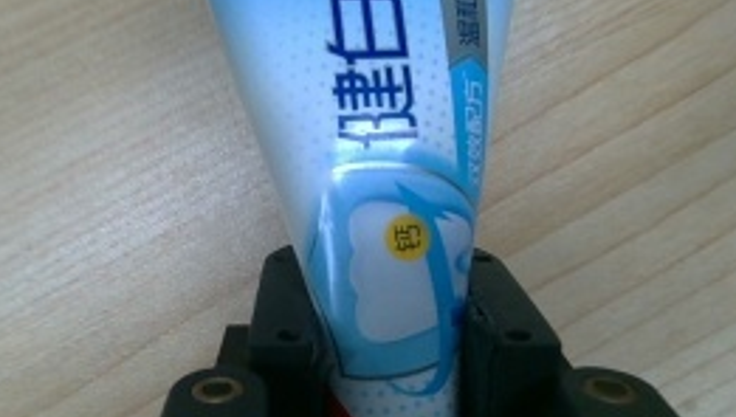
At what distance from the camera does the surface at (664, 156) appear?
12.9 centimeters
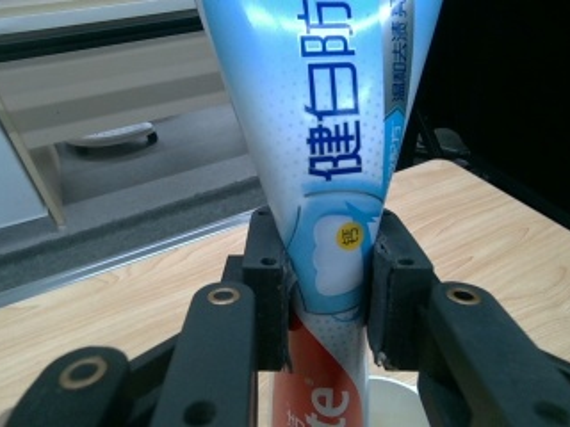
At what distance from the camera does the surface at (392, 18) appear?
7.5 centimeters
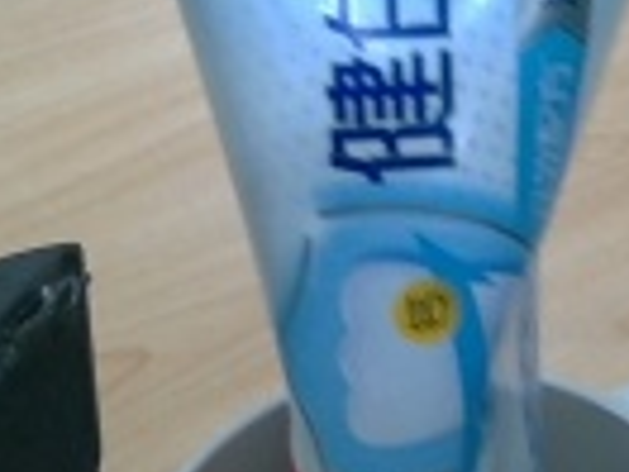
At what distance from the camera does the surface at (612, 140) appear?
30.9 centimeters
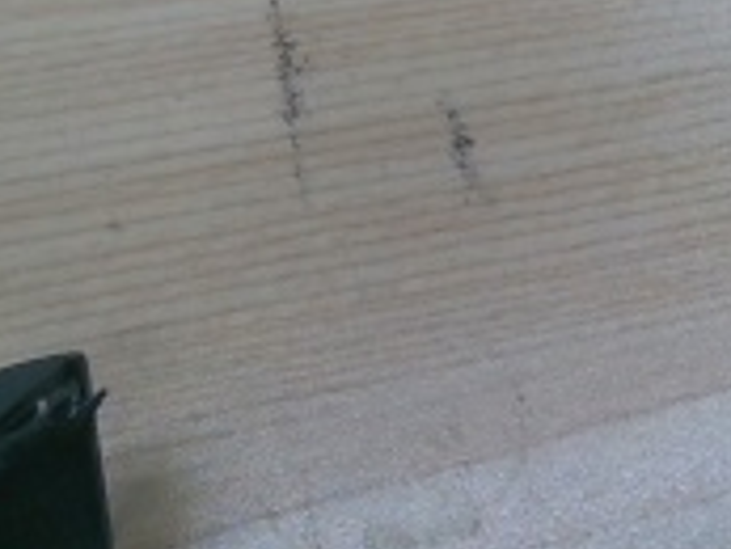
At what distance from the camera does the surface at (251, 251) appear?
11.4 centimeters
